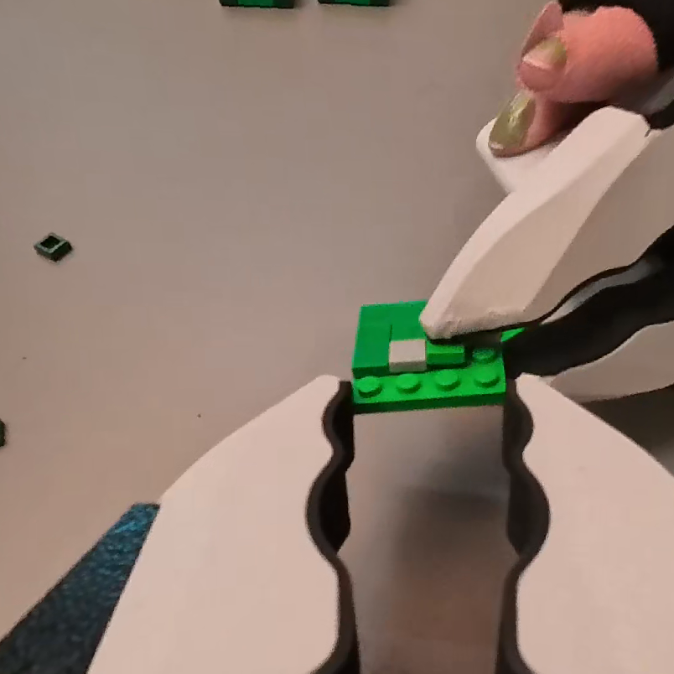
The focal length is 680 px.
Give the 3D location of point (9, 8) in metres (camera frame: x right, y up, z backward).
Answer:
(-0.136, 0.136, -0.336)

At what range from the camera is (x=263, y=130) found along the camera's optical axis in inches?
10.90

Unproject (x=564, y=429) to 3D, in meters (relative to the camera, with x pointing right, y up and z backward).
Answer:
(0.038, -0.016, -0.105)

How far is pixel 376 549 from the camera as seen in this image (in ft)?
0.54

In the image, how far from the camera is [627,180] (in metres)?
0.13

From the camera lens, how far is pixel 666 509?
0.281 feet

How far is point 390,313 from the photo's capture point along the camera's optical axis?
0.522 ft

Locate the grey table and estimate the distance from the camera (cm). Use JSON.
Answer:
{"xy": [139, 151], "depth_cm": 27.1}

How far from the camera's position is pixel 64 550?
0.559ft

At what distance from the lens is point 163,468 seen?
0.18 meters

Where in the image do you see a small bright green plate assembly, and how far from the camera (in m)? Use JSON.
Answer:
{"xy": [427, 369], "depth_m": 0.142}

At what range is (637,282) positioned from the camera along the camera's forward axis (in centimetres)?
15.7
